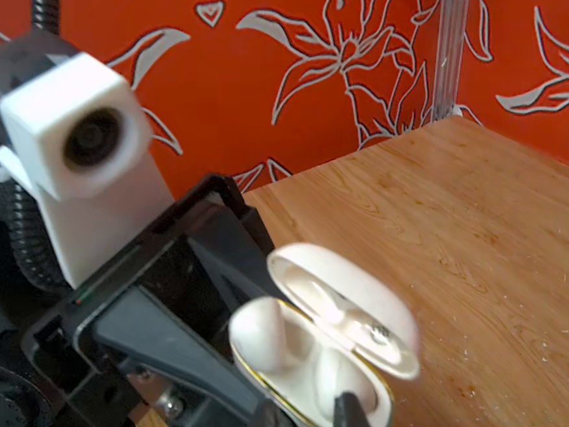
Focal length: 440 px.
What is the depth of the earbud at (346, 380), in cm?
11.6
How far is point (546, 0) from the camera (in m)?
0.714
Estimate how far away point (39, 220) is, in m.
0.165
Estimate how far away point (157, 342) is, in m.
0.145
